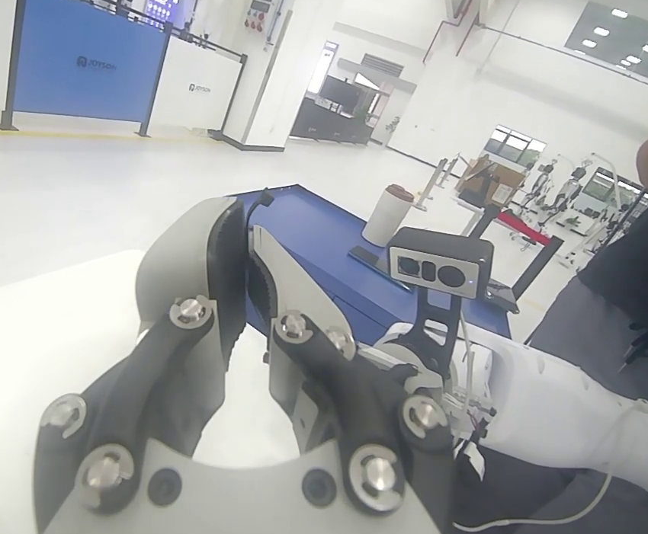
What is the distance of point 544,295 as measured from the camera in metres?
4.186

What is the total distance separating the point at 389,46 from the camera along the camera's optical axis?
6174 millimetres

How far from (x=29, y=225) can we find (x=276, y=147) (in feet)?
12.187

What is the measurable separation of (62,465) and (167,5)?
18.371 ft

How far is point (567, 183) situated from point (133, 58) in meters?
6.293

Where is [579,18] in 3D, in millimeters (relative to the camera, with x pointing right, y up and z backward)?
(4010, 3849, -5872)

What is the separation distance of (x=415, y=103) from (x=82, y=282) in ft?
23.225

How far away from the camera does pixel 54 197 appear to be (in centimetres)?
186.3

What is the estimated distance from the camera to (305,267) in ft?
2.396

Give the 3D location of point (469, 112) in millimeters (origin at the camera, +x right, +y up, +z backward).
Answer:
(2483, 2659, -6574)

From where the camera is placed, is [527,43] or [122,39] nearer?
[122,39]

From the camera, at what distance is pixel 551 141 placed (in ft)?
20.601

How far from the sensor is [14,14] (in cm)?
191.2

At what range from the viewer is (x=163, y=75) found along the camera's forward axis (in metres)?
3.281

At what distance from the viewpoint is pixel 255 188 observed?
348.8 centimetres

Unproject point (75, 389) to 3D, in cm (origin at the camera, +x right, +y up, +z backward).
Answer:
(-30.8, -15.8, -41.6)

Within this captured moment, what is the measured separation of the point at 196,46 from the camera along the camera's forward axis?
3.439 meters

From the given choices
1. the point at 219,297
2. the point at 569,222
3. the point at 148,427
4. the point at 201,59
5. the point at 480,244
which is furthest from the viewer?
the point at 569,222

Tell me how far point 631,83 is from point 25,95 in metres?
7.783

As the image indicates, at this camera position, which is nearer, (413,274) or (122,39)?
(413,274)

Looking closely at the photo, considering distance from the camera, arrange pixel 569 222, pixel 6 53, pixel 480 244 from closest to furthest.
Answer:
pixel 480 244 < pixel 6 53 < pixel 569 222

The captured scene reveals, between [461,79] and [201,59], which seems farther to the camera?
[461,79]

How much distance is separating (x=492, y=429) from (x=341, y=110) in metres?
6.439
